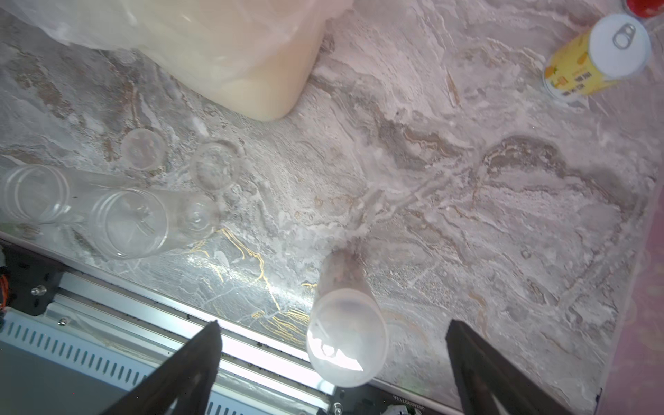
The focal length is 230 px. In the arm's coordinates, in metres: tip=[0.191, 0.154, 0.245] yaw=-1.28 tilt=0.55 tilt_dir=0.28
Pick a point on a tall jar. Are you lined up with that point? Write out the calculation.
Tall jar: at (344, 324)
Where the gripper would land: (332, 291)
Error right in the image: about 0.008 m
Error up in the image: about -0.018 m
Image right, in the arm's axes = (cos(yaw), sin(yaw)) = (cos(-1.28), sin(-1.28)) = (0.287, -0.958)
Image up, in the arm's axes = (-sin(yaw), cos(yaw)) = (0.958, 0.287)
Move = error right * image right + error up * image up = 0.008 * (0.287, -0.958) + (-0.018) * (0.958, 0.287) = (-0.015, -0.013) m
New position = tip + move = (0.191, 0.154) + (-0.015, -0.013) = (0.176, 0.141) m
Length of the move = sqrt((-0.015)^2 + (-0.013)^2) = 0.01985 m
Lined up (within 0.02 m)? 0.01985 < 0.02, so yes
